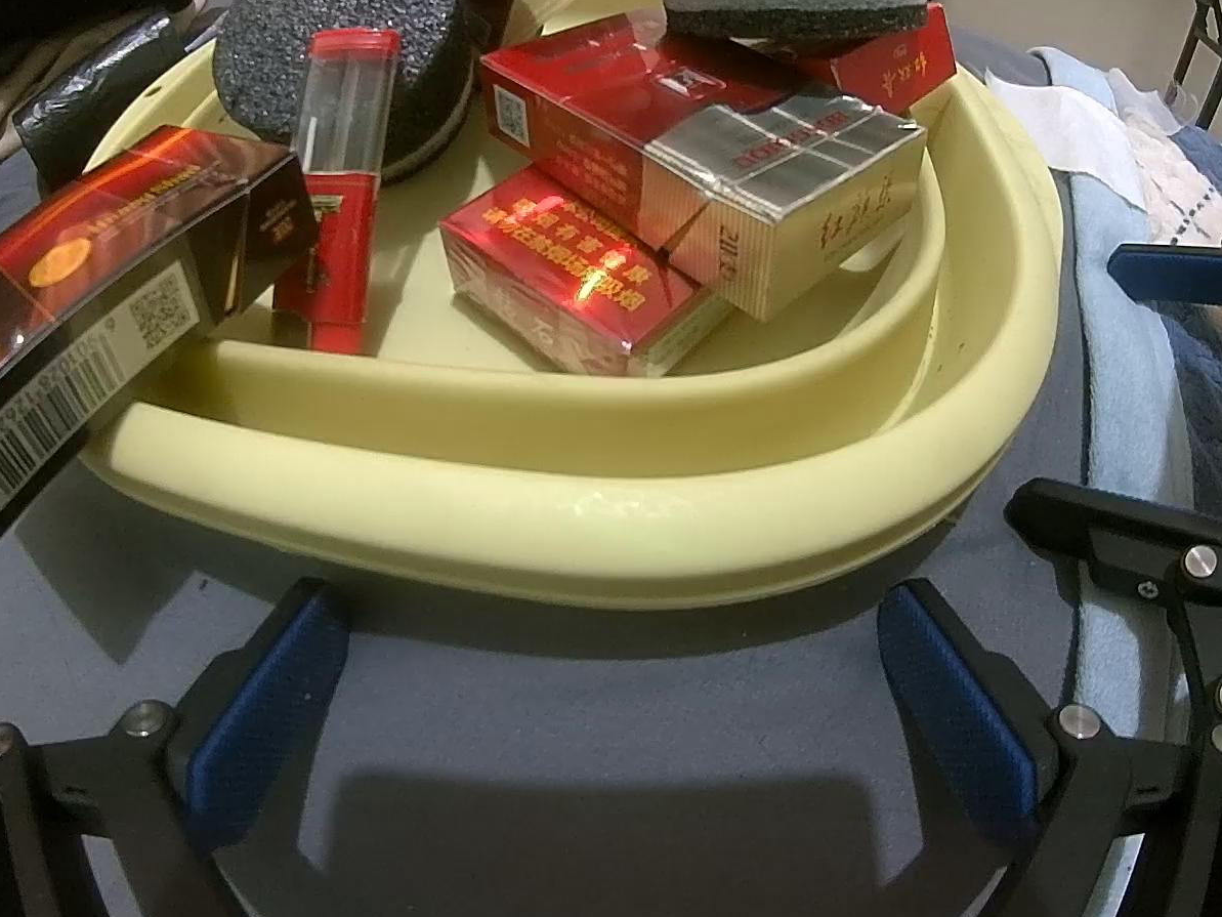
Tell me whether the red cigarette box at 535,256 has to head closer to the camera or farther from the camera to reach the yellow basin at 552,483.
Closer.

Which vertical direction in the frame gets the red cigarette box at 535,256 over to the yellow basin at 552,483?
Down.

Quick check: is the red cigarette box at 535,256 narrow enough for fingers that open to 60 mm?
Yes.

